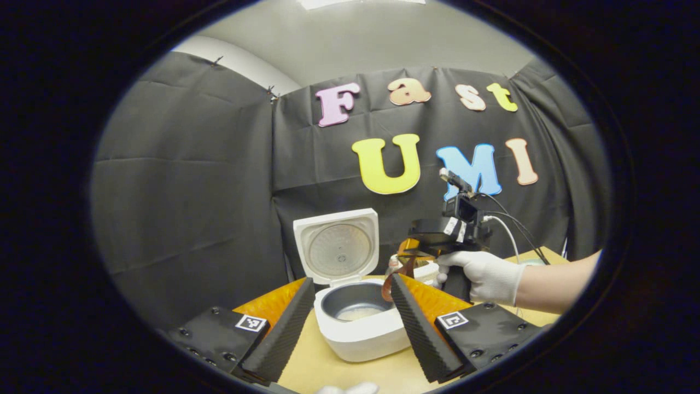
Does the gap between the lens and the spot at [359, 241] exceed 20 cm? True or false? True
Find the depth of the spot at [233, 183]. 74.0 cm
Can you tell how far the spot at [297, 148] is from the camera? 99.9 cm
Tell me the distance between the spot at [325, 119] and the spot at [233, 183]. 68.1 cm
